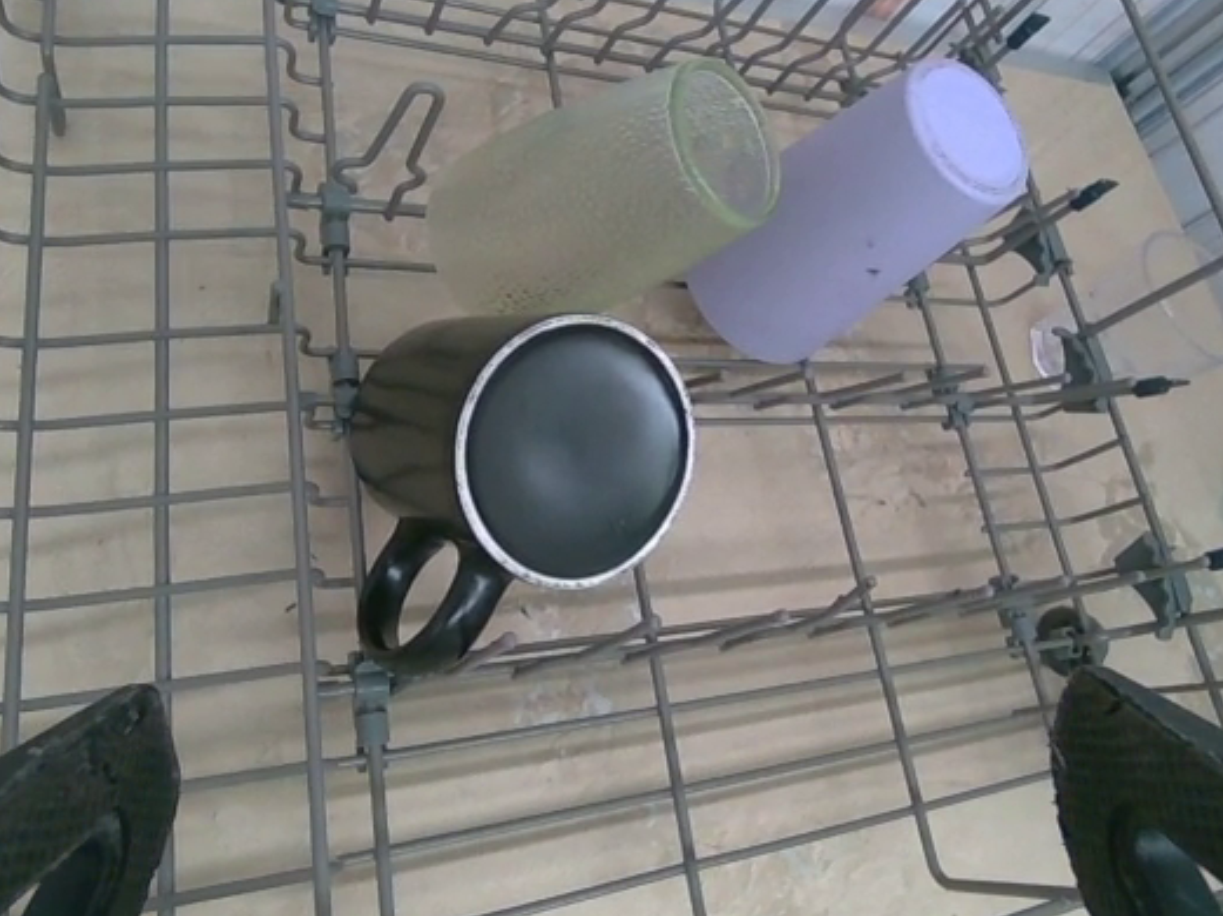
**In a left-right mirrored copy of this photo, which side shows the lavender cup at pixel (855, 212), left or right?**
Left.

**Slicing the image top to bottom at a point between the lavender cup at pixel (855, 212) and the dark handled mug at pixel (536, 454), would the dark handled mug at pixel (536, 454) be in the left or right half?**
Left.

